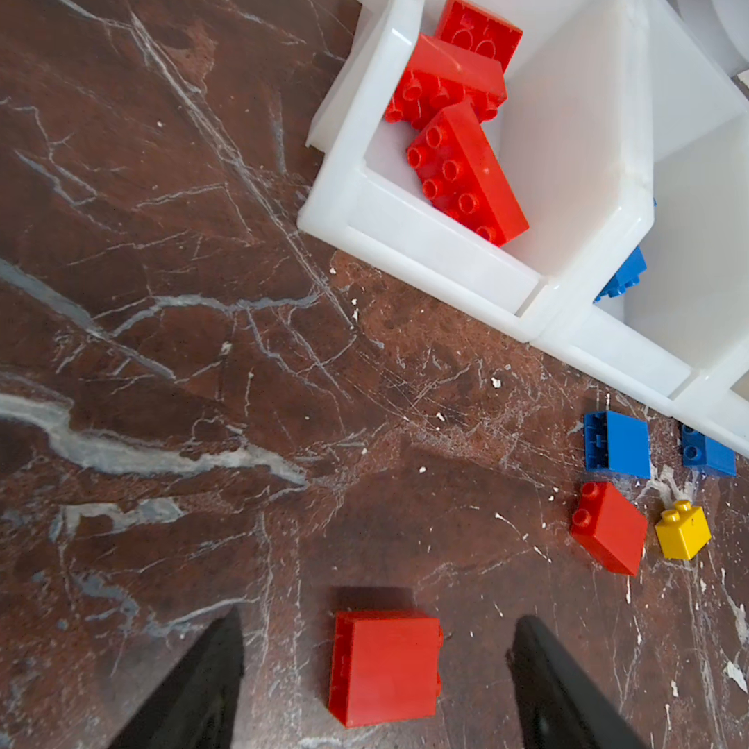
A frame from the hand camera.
### The loose red brick: how wide? Reply in plain English.
Looks like 4.1 cm.

